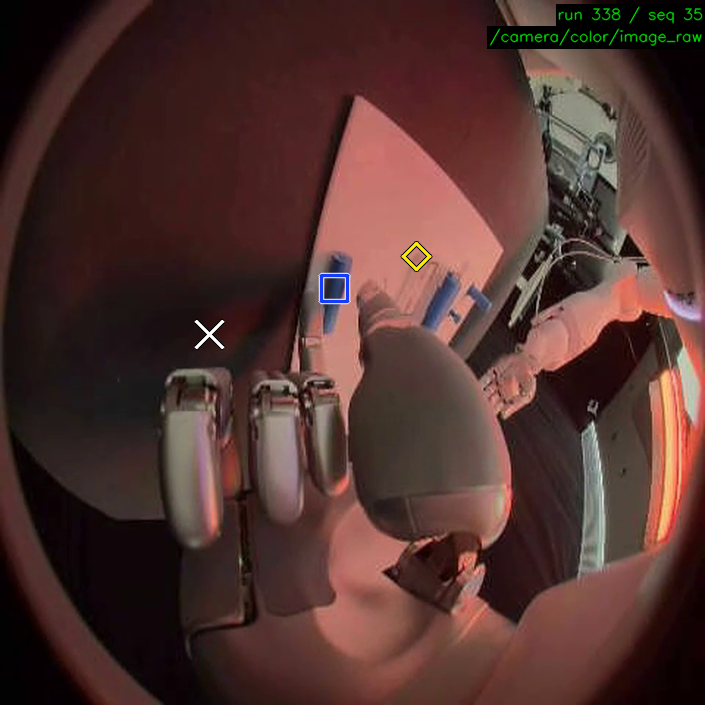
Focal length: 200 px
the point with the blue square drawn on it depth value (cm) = 13.1
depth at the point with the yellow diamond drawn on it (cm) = 18.2
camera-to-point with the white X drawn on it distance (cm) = 11.2
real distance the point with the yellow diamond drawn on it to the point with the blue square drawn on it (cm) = 10.1
